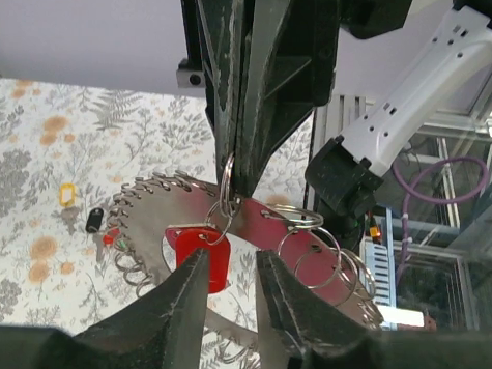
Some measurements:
Which way is the small red key at x=185, y=240 from the gripper, left or right?

My answer: left.

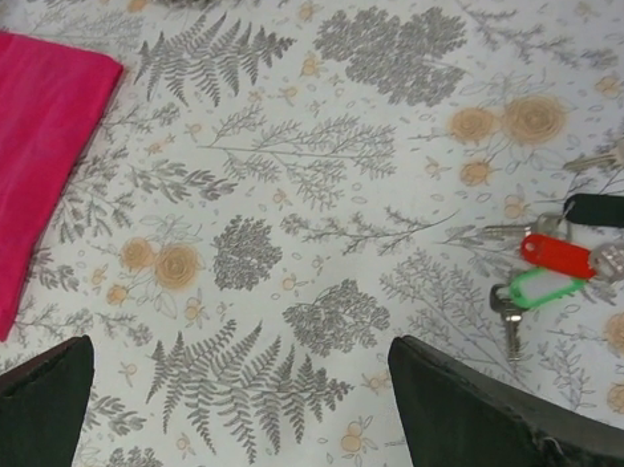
Which way is the small black-headed key from the gripper, left or right?

My answer: right.

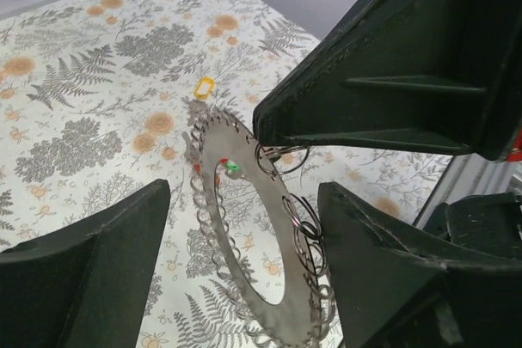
Which way is the yellow tag from the gripper, left or right?

My answer: left.

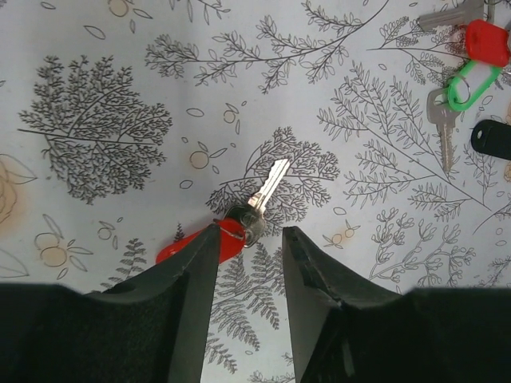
Which way is the red key at x=485, y=39 from the gripper, left or right?

My answer: right.

